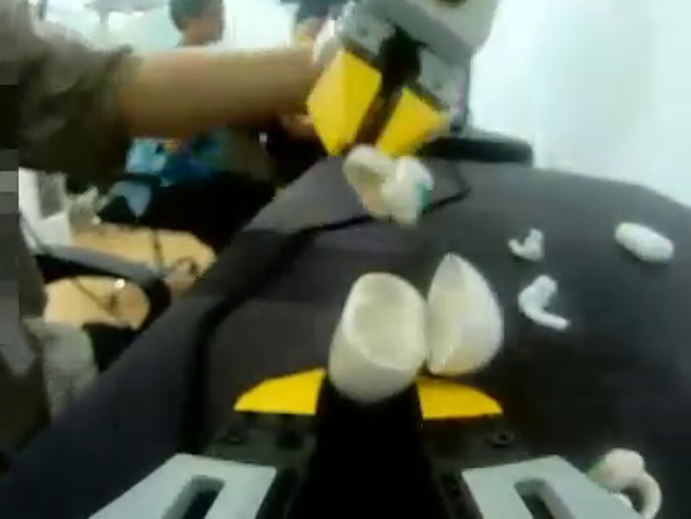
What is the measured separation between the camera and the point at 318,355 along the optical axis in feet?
0.475

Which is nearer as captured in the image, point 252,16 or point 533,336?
point 533,336

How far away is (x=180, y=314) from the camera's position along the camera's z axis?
165 millimetres

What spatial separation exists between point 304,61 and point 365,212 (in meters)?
0.143

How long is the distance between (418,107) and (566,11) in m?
1.197

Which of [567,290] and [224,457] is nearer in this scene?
[224,457]

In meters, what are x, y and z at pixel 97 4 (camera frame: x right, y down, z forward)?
(-2.506, -2.333, 2.199)

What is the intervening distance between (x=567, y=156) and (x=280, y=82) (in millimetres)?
1027

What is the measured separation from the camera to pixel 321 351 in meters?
0.147

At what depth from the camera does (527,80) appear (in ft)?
3.946

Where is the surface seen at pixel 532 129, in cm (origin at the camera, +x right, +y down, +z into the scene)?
(72.7, -49.1, 119.9)

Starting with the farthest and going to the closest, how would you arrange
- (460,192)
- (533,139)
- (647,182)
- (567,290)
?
(533,139) → (647,182) → (460,192) → (567,290)

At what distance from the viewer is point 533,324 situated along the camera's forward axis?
0.528ft

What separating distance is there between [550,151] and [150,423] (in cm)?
130.6

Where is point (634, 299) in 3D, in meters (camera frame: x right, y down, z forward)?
(0.180, 0.032, 0.174)

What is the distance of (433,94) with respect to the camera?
159 millimetres

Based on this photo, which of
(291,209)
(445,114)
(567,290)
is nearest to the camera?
(445,114)

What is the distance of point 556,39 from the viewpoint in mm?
906

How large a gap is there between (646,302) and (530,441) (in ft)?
0.487

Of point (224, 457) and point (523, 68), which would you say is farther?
point (523, 68)

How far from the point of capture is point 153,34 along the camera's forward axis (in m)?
2.377

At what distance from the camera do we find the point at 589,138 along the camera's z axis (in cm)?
79.8

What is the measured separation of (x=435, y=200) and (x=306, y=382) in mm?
303
